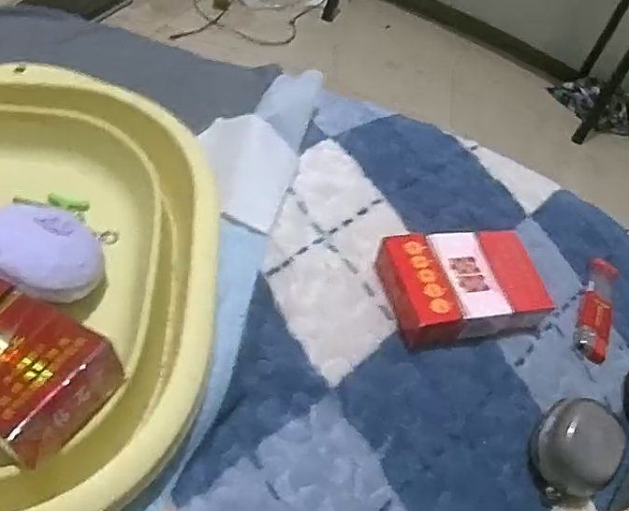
How much extra depth does pixel (245, 266) have over pixel (143, 392)? Roughly is fine.
~71 mm
quick check: pixel (553, 116) or pixel (415, 262) closer to cam?
Pixel (415, 262)
Say which is more distant from the camera: pixel (233, 84) or pixel (475, 66).
Pixel (475, 66)
How far back from the lens is pixel (346, 348)? Roughly is fine.
~271 mm
How far is pixel (233, 84) from pixel (143, 392)? Roughly is fine.
~250 mm
How far is pixel (346, 348) away from pixel (553, 116)? Roughly is fine.
~1594 mm
